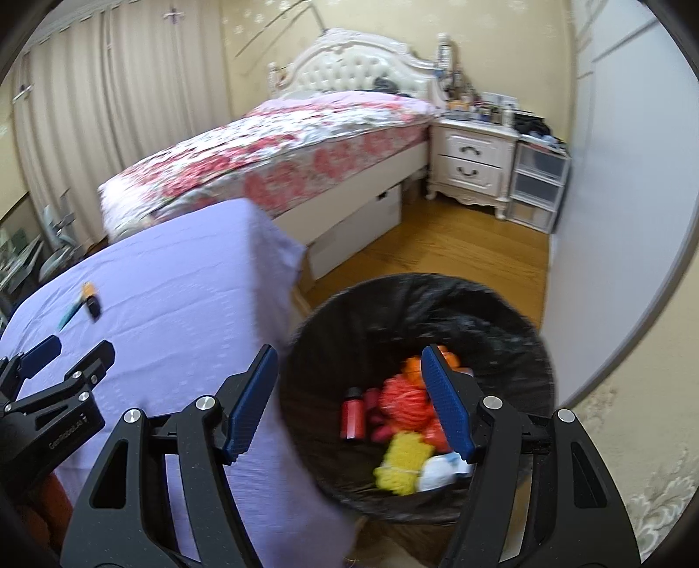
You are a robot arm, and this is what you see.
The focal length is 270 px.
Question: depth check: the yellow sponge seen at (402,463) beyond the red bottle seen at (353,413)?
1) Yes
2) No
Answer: 2

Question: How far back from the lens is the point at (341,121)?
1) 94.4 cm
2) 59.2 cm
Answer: 1

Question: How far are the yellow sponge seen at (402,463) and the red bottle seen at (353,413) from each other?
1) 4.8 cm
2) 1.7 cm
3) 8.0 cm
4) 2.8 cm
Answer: 3

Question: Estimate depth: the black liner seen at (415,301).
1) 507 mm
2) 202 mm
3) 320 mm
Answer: 3

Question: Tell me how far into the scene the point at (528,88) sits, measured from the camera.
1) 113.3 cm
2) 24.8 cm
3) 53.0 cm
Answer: 1

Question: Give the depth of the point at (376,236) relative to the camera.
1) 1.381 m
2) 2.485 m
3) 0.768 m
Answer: 1

